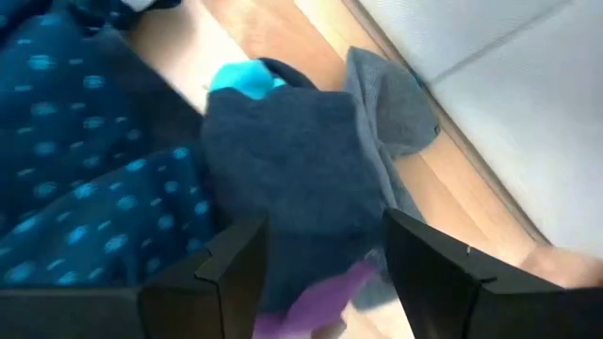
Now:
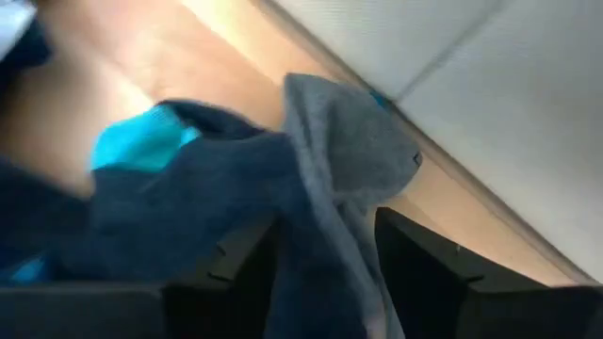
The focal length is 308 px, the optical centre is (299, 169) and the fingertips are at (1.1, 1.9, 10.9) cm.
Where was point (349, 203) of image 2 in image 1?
[385, 150]
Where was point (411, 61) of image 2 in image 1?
[452, 54]
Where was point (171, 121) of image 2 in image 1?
[266, 70]
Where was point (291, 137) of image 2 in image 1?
[352, 95]
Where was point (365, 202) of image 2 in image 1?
[395, 152]
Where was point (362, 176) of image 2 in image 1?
[395, 133]
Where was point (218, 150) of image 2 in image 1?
[302, 93]
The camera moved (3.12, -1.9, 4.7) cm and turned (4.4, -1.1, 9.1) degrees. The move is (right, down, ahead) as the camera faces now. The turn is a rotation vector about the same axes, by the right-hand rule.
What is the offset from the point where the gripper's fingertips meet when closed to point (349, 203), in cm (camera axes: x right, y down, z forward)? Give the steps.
Same point in image 1: (385, 150)
Lens distortion: small
Without the rotation = (385, 150) rotated by (-4.4, 1.1, -9.1) degrees = (389, 160)
Disparity in y = 160 − 203 = -43 px
Pixels from centre = 160 − 169 = -9 px
Depth = (focal length × move down − pixels from centre × move ahead) ÷ disparity = (308 × (-1.9) − (-9) × 4.7) ÷ (-43) = (-585.2 − (-42.3)) ÷ (-43) = -542.9 ÷ (-43) = 12.6 cm
Right of the camera = (x − centre x) × depth ÷ focal length = (349 − 299) × 12.6 ÷ 308 = 2.0 cm
Down from the camera = (y − centre y) × depth ÷ focal length = (203 − 169) × 12.6 ÷ 308 = 1.4 cm
Offset = (right, down, depth) − fingertips = (2.0, 1.4, 12.6) − (1.1, 1.9, 10.9) = (0.9, -0.5, 1.7) cm
Between the fingers? no
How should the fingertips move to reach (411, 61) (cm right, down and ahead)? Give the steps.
Same point in image 1: (452, 54)
Lens distortion: small
Without the rotation = (452, 54) rotated by (-4.4, 1.1, -9.1) degrees = (437, 57)
Disparity in x = 437 − 411 = 26 px
Pixels from centre = 437 − 299 = 138 px
Depth = (focal length × move right − pixels from centre × move ahead) ÷ disparity = (308 × 3.12 − 138 × 4.7) ÷ 26 = (960.96 − 648.6) ÷ 26 = 312.36 ÷ 26 = 12.0 cm
Right of the camera = (x − centre x) × depth ÷ focal length = (411 − 299) × 12.0 ÷ 308 = 4.4 cm
Down from the camera = (y − centre y) × depth ÷ focal length = (61 − 169) × 12.0 ÷ 308 = -4.2 cm
Offset = (right, down, depth) − fingertips = (4.4, -4.2, 12.0) − (1.1, 1.9, 10.9) = (3.3, -6.1, 1.1) cm
Between the fingers? no
